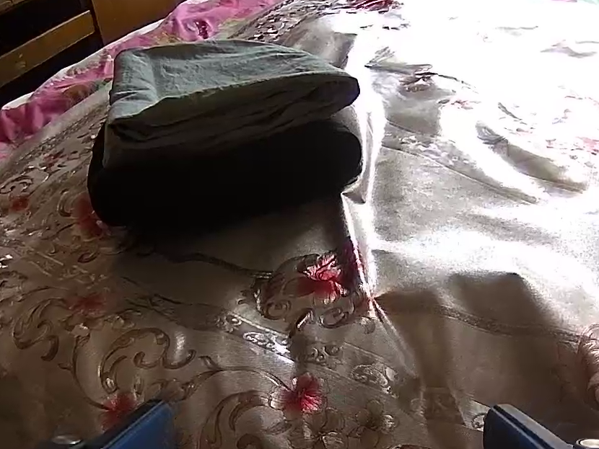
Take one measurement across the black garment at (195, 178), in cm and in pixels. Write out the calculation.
Physical size: about 20.7 cm
Opposite edges: (88, 184), (360, 171)
Apparent size = sqrt((360 - 88)^2 + (184 - 171)^2) = 272 px
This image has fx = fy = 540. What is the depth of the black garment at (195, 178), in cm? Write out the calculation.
Distance from the camera = focal length * physical size / apparent size = 540 * 20.7 / 272 = 41.1 cm
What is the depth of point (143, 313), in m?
0.337
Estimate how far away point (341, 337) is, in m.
0.300
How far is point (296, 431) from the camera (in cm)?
26.4
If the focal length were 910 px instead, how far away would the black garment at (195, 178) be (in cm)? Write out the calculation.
Distance from the camera = focal length * physical size / apparent size = 910 * 20.7 / 272 = 69.3 cm
